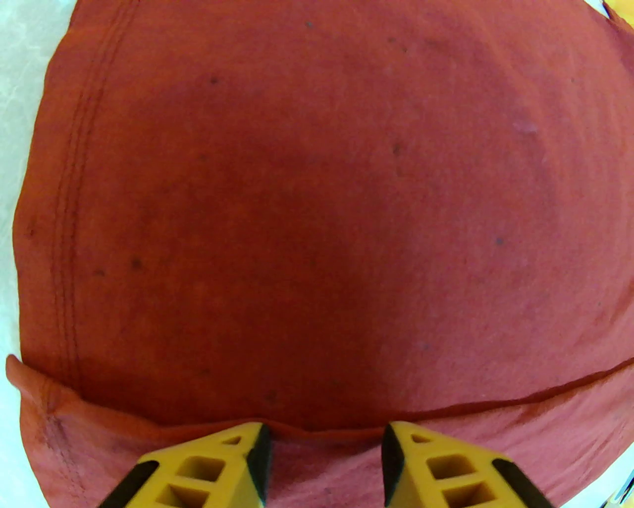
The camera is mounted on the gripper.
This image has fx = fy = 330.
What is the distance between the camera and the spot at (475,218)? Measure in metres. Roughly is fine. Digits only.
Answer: 0.10
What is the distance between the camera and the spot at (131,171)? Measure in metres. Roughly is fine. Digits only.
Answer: 0.07
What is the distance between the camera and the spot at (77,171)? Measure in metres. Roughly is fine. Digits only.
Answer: 0.07
